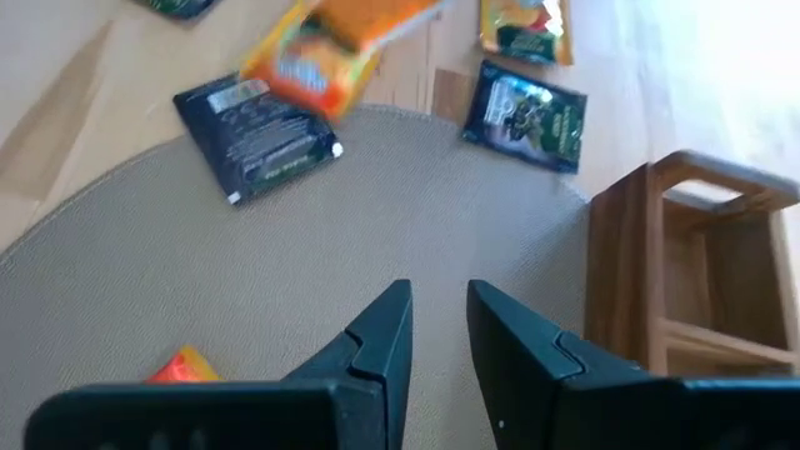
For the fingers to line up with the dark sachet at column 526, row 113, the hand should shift 6.5 centimeters right.
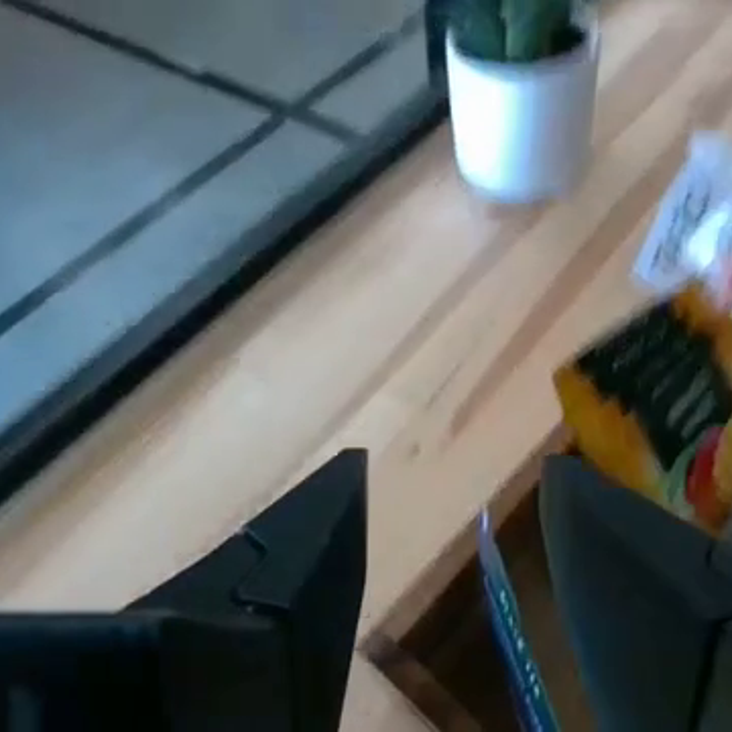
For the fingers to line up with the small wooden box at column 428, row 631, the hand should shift 0.4 centimeters left.
